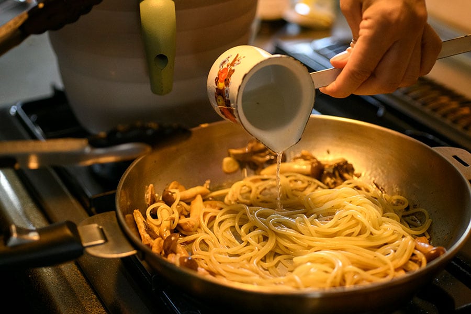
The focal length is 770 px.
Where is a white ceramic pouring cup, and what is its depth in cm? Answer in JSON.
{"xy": [262, 94], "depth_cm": 57.9}
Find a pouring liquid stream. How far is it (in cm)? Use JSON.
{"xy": [279, 180], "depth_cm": 61.1}
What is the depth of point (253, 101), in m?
0.57
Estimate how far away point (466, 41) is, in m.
0.59
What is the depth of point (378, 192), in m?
0.63
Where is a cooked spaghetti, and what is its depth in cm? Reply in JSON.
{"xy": [293, 233], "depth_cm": 58.0}
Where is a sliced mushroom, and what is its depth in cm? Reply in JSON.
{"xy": [428, 248], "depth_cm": 54.1}
